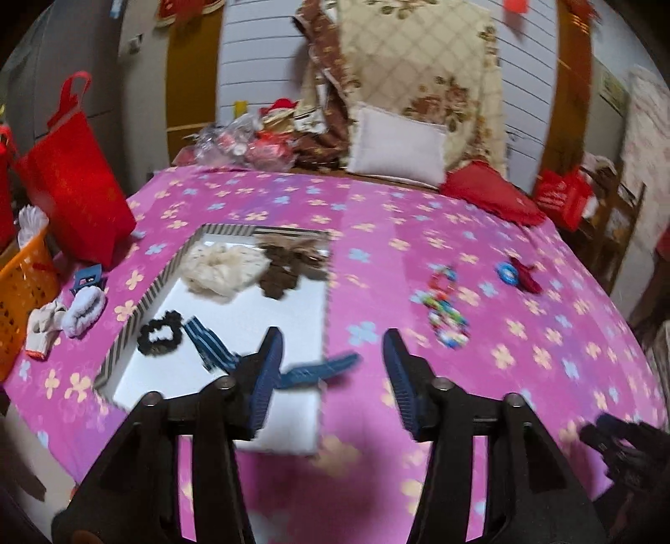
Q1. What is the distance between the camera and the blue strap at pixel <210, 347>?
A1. approximately 22 cm

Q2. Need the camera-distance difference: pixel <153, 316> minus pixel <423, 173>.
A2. approximately -65 cm

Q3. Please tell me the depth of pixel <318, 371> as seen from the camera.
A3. approximately 21 cm

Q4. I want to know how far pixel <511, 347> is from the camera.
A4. approximately 29 cm

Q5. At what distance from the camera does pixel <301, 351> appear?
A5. approximately 27 cm

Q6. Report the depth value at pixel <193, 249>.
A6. approximately 35 cm

